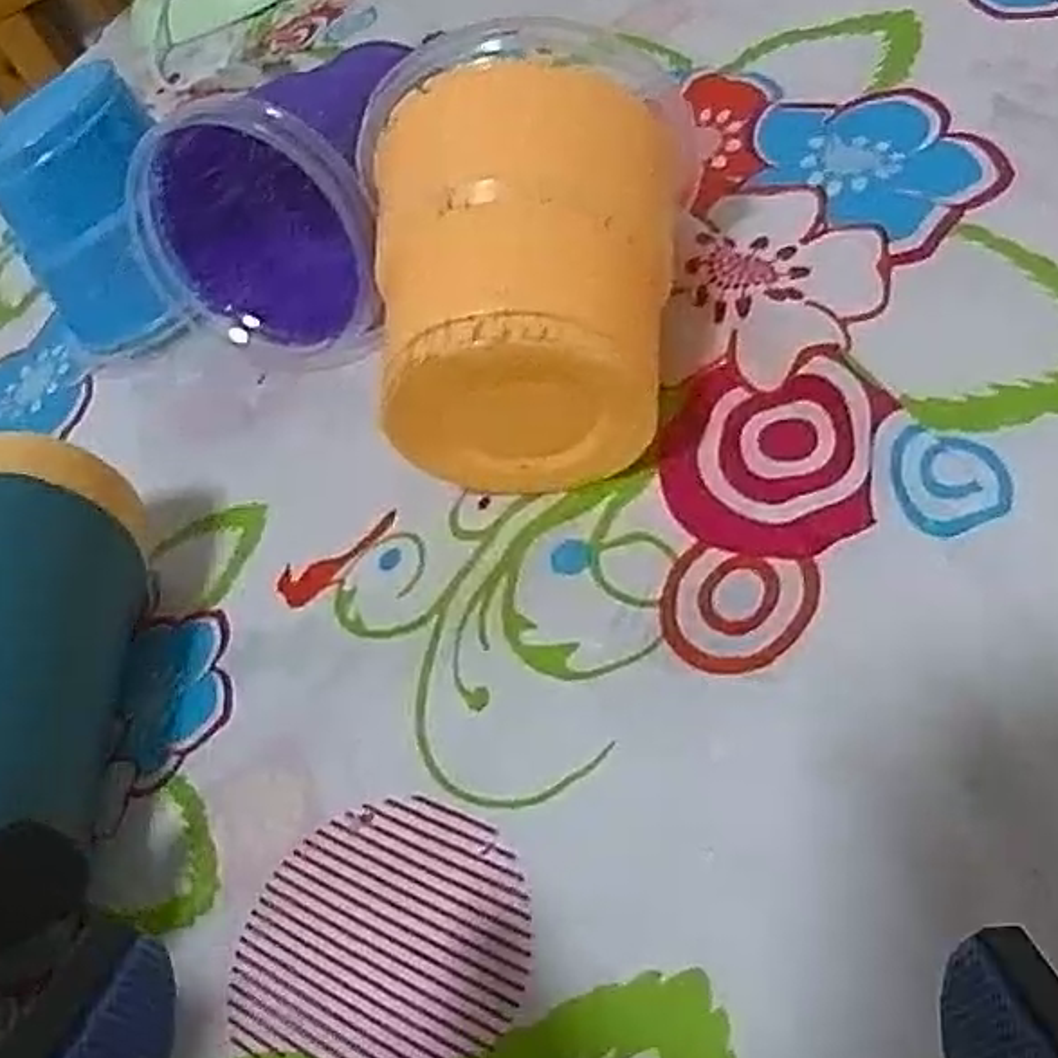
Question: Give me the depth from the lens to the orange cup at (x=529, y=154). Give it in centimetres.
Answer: about 19.8 centimetres

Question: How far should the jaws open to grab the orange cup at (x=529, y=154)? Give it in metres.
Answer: about 0.058 metres

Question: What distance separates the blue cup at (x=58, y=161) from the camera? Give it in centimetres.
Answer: about 26.7 centimetres

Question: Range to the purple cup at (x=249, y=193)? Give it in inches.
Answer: about 11.4 inches

